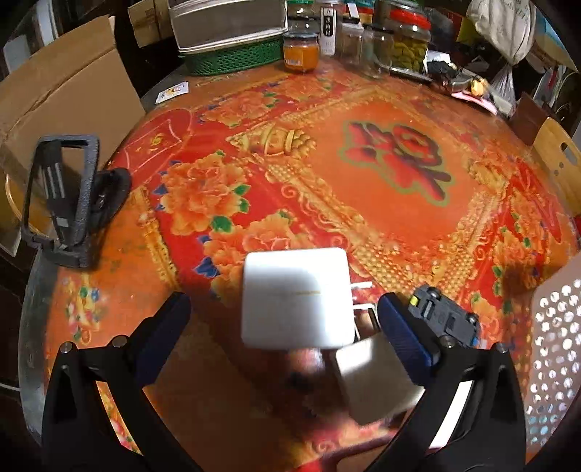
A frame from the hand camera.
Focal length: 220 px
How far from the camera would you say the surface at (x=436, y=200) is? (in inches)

7.0

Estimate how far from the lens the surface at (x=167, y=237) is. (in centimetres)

17.2

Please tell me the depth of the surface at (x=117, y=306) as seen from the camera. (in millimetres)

141

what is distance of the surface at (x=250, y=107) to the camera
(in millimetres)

267

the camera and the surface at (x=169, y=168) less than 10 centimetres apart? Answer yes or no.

No

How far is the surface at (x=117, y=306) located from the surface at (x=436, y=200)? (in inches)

12.0

